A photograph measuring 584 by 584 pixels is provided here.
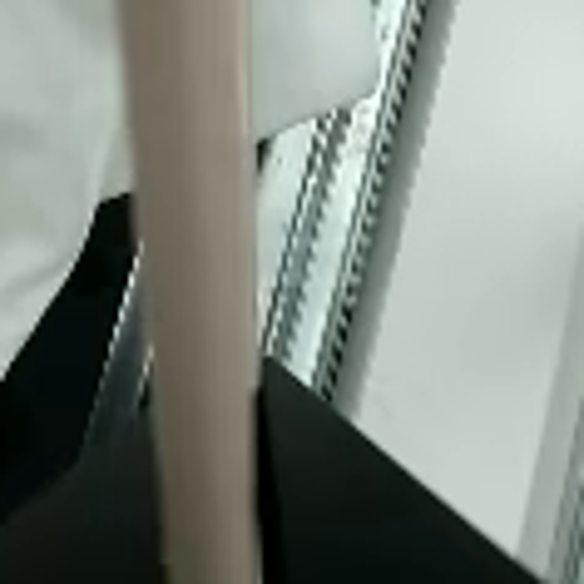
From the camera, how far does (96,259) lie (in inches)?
11.88

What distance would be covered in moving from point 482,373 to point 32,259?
0.470 ft

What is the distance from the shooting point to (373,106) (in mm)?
336

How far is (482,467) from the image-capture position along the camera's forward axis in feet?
1.112

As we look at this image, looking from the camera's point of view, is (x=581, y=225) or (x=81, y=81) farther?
(x=581, y=225)

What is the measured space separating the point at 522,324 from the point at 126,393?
0.383 feet

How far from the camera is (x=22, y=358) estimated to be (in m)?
0.294

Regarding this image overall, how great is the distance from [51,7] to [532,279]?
0.164 meters

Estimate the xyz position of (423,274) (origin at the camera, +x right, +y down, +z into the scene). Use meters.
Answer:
(0.036, -0.005, 0.333)

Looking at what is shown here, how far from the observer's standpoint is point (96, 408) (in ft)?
0.985

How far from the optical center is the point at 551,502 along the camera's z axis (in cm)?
34.8

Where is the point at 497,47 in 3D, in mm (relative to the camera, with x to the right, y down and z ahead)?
(59, -71, 346)

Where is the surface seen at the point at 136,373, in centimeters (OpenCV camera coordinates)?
(-4.0, 2.1, 30.5)

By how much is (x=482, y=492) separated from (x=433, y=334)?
1.83 inches

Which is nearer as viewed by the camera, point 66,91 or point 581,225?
point 66,91

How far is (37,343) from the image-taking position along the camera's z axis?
29.5 cm

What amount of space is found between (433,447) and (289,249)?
6.7cm

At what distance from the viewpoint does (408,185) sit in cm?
33.3

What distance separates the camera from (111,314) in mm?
303
